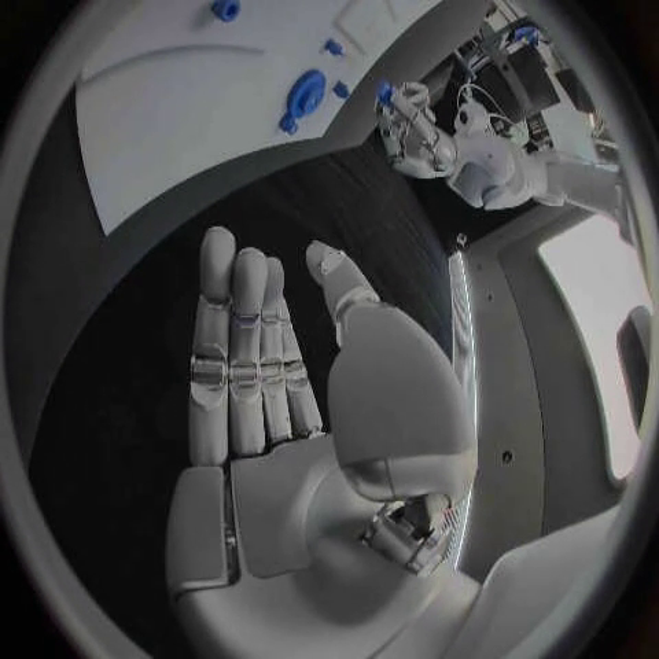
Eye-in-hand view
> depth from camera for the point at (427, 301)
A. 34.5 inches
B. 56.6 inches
B
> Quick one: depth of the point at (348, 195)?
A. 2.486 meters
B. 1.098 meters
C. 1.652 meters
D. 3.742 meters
B
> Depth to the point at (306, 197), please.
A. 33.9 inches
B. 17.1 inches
A
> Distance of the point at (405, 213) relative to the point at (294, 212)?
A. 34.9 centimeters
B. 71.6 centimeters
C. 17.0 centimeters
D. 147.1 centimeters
D
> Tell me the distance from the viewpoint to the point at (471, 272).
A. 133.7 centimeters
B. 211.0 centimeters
B
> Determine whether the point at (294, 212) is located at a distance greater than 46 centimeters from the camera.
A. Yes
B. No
A
